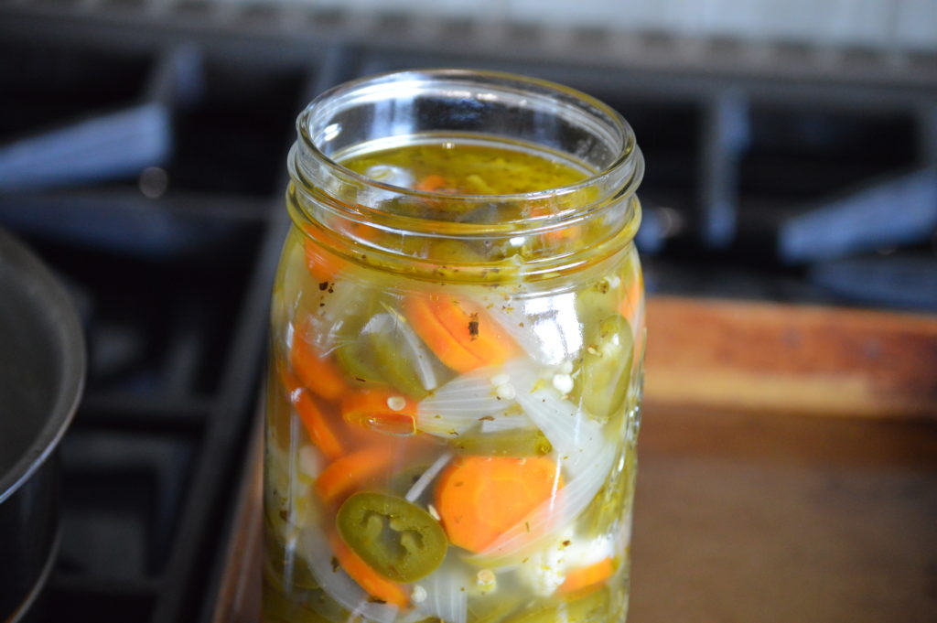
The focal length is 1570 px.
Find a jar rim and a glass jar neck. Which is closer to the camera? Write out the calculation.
Jar rim: pixel (501, 81), depth ≈ 42.0 cm
Glass jar neck: pixel (496, 216), depth ≈ 35.6 cm
Comparison: 35.6 < 42.0
Closer: glass jar neck
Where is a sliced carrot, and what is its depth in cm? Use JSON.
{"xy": [491, 496], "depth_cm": 37.0}
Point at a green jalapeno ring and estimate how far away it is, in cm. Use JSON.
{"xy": [392, 535], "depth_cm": 37.5}
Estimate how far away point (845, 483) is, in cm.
50.9
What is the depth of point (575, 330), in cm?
37.3
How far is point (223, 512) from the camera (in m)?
0.478
